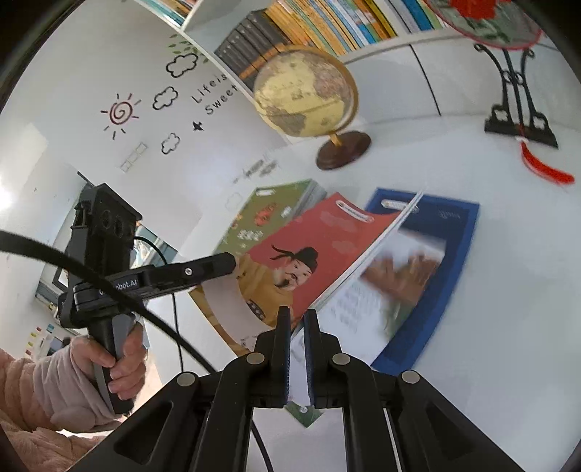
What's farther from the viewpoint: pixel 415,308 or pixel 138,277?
pixel 415,308

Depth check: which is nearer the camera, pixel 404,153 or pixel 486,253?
pixel 486,253

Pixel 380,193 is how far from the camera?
~31.4 cm

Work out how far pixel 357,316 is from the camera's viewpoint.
~22.3 cm

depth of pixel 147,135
~118.3 cm

